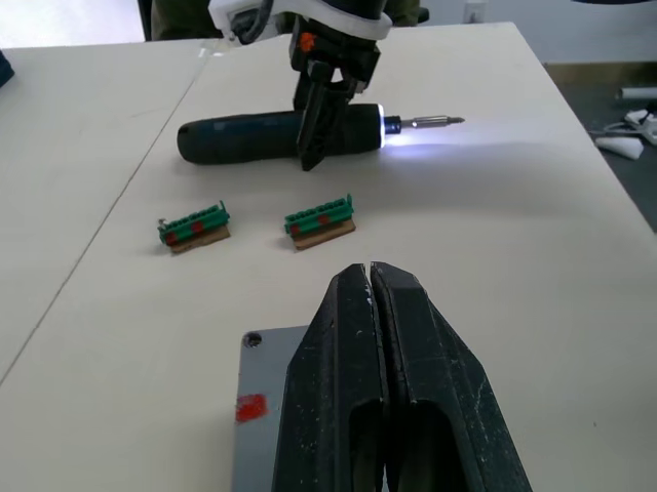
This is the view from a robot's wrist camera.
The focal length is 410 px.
<question>The lid at (255, 409) is it farther from camera than the point at (410, 276)?</question>
<answer>yes</answer>
<question>Need to know the nearer one: the point at (318, 112) or the point at (288, 373).</question>
<answer>the point at (288, 373)</answer>
<question>Report the depth value at the point at (37, 320). Measure in inches.</question>
<answer>about 9.8in</answer>
